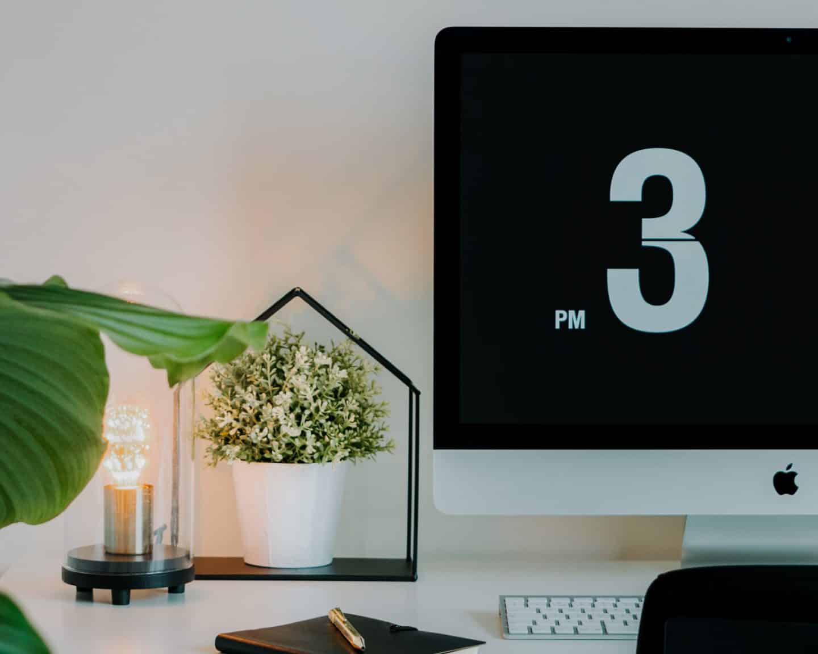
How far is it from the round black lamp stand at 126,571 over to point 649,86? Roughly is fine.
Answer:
Somewhere around 0.6 m.
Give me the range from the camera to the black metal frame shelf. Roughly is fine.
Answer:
1.4 m.
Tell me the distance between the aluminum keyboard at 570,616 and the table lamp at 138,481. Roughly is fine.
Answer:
Just about 0.4 m.
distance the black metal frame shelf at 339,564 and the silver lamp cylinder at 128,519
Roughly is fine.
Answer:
It comes to 0.2 m.
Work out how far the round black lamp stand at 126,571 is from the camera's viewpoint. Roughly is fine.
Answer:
1.2 m from the camera.
